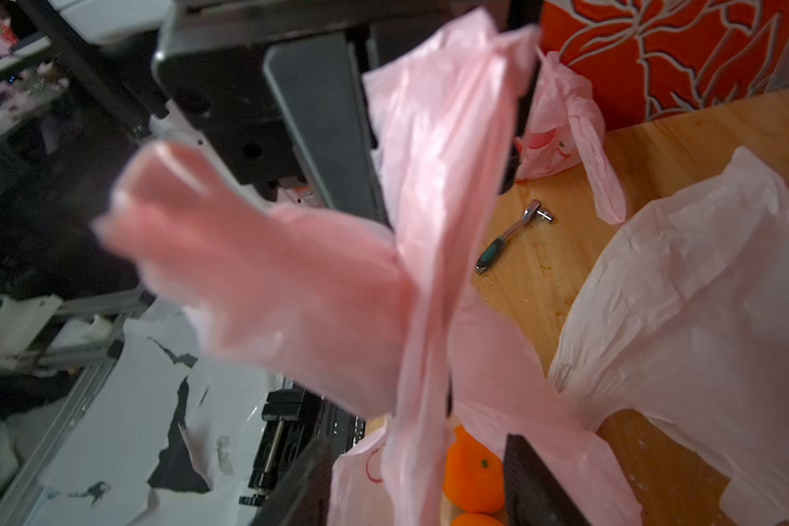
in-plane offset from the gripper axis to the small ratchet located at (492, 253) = right 4.3 inches; down 5.2 inches
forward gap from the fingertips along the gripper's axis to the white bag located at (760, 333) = 9.1 inches
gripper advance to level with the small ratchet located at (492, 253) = 16.0 inches
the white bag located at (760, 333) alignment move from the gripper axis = right 14.1 inches; down 5.4 inches
